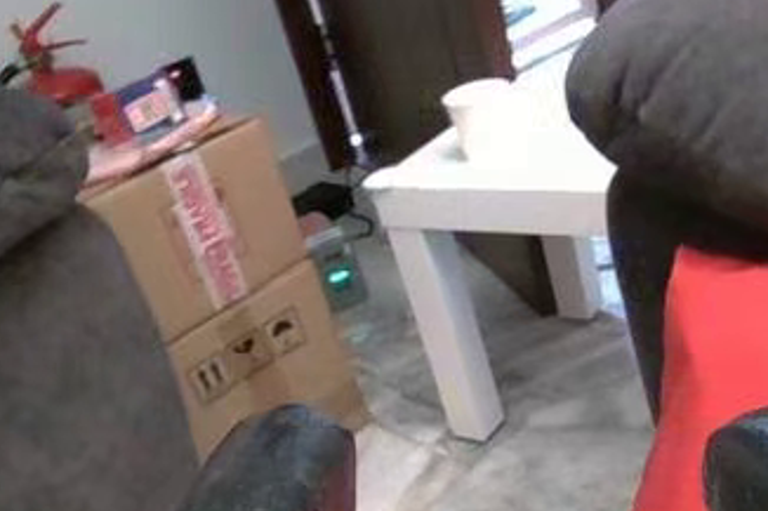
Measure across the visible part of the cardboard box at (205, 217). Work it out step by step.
Actual size ≈ 16.2 cm
Edges: (172, 159), (249, 292)
Size in the image = √((249 − 172)² + (292 − 159)²) = 154 px
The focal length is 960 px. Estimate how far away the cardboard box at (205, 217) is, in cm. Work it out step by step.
Depth = focal length × actual size / size in the image = 960 × 16.2 / 154 = 101.0 cm
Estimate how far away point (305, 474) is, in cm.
8.2
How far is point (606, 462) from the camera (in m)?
1.044
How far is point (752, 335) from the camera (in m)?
0.421
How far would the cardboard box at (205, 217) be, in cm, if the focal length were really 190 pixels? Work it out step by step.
Depth = focal length × actual size / size in the image = 190 × 16.2 / 154 = 20.0 cm
